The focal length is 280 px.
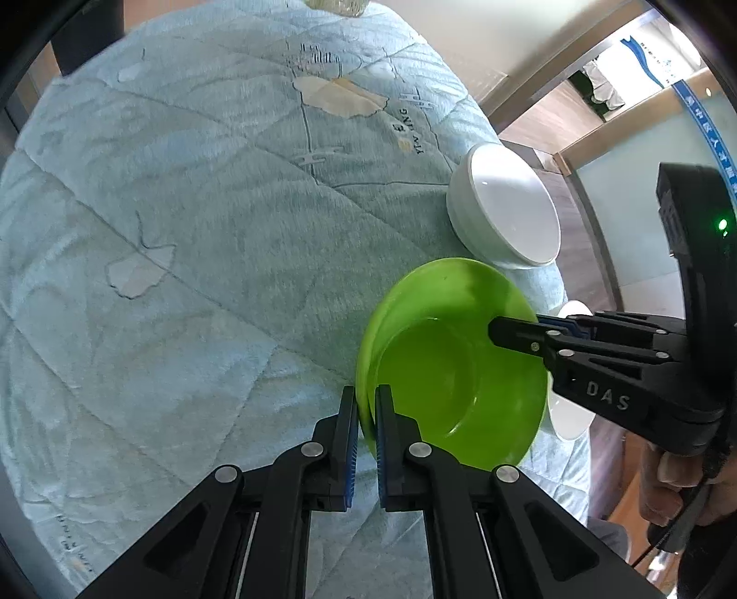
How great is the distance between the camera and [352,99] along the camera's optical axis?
7.08 inches

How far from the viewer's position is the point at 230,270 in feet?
0.450

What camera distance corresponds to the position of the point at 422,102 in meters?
0.207

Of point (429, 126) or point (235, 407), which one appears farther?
point (429, 126)

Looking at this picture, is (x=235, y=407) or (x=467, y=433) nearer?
(x=235, y=407)

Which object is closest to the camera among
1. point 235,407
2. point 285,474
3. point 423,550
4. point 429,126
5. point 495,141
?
point 285,474

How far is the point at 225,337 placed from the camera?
13.2 cm

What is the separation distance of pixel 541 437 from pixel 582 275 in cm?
134.8

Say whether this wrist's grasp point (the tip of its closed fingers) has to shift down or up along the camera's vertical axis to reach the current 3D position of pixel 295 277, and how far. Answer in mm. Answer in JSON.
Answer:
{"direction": "up", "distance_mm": 58}

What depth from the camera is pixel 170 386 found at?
119 millimetres

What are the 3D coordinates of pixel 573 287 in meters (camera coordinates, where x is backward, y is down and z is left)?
(-1.066, -0.156, -0.959)

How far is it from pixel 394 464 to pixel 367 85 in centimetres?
27.6

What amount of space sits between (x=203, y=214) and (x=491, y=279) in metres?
0.170

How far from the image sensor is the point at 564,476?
0.691 feet

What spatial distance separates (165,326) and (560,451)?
1.094 feet

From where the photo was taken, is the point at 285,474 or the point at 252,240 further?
the point at 252,240

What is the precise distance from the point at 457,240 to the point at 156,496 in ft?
0.843

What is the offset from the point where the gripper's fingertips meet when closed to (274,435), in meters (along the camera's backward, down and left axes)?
(-0.004, 0.025, 0.049)

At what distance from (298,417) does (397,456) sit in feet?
0.258

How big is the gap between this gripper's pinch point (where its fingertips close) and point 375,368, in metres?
0.024

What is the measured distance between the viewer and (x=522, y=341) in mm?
141

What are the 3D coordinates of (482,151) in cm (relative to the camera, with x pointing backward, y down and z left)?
(-16.0, -11.8, -8.0)

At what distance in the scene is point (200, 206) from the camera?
5.27 inches

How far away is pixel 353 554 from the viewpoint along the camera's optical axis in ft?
0.446

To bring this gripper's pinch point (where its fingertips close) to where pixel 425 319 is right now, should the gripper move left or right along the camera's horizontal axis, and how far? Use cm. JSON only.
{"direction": "right", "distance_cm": 3.5}

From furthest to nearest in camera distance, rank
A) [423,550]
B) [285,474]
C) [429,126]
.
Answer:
[429,126]
[423,550]
[285,474]

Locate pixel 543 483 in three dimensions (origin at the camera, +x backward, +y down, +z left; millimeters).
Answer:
(-198, 154, -167)
